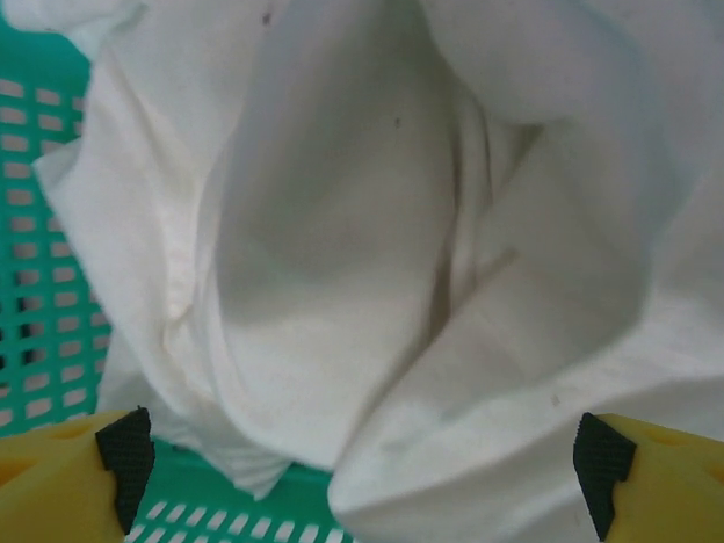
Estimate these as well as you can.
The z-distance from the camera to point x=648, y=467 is 7.3 cm.
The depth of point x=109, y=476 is 8.0 cm.
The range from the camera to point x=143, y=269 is 17.8 cm.
